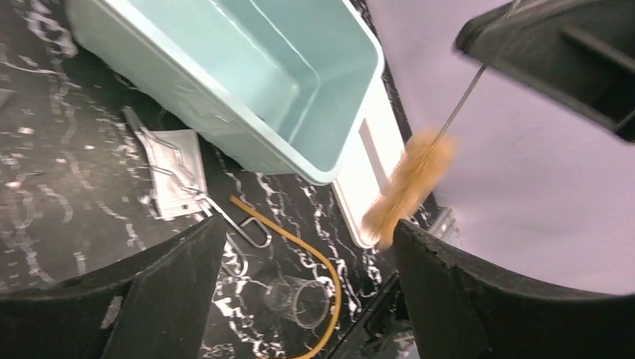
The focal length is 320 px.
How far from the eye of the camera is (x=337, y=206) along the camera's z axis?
0.54 m

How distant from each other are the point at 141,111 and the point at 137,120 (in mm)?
19

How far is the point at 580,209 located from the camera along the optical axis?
23.82 inches

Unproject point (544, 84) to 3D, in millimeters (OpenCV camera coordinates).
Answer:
(100, -42, 137)

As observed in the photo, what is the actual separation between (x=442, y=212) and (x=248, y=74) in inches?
22.45

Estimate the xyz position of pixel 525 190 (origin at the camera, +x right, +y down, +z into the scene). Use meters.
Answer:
(0.435, 0.016, 0.653)

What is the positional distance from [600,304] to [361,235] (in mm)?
524

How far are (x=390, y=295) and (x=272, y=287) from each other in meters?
0.27

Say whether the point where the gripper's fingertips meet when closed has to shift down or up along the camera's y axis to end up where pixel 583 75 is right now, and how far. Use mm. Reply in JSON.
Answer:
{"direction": "up", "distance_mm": 64}

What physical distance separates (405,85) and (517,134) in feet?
0.78

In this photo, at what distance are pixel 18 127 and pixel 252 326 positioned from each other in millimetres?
329

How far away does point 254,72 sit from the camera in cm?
44.6

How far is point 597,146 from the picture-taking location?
54.3 centimetres

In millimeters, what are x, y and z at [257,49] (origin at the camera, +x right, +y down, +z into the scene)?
(-76, -187, 453)

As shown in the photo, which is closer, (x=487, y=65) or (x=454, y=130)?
(x=487, y=65)

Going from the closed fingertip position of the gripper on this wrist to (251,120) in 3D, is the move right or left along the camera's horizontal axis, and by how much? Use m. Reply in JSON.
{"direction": "left", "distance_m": 0.049}

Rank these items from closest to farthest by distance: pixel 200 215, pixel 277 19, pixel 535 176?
pixel 200 215, pixel 277 19, pixel 535 176

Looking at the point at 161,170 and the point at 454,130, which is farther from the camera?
the point at 454,130

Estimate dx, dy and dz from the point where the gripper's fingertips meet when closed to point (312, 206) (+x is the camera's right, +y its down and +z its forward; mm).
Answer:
(4, 19, 355)

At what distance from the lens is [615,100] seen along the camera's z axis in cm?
14.0

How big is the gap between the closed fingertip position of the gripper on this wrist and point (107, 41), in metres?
0.26

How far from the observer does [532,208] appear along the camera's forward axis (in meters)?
0.66

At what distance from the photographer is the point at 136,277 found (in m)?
0.08

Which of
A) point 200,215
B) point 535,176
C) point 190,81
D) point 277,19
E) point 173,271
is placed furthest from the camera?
point 535,176

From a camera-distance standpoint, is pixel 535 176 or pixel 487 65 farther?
pixel 535 176

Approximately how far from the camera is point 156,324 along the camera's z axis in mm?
85

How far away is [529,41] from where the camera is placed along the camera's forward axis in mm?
125
